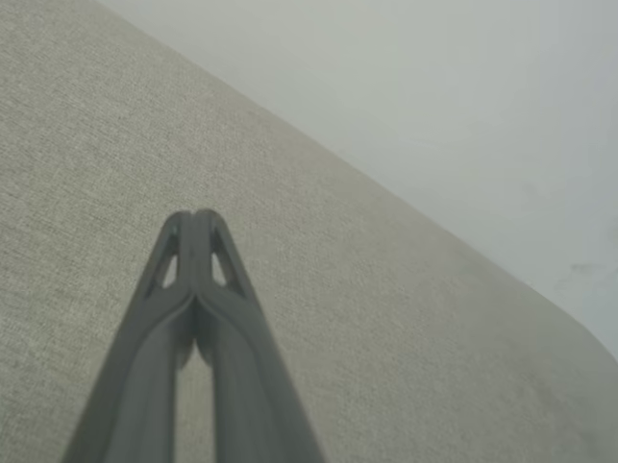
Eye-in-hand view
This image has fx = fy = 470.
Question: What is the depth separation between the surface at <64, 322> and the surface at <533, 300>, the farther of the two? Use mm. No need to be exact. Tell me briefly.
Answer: The surface at <533, 300> is 403 mm farther back.

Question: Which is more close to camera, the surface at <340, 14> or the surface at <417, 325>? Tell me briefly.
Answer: The surface at <417, 325> is nearer.

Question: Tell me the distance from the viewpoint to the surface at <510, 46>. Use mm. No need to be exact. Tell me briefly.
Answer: Roughly 632 mm from the viewpoint.

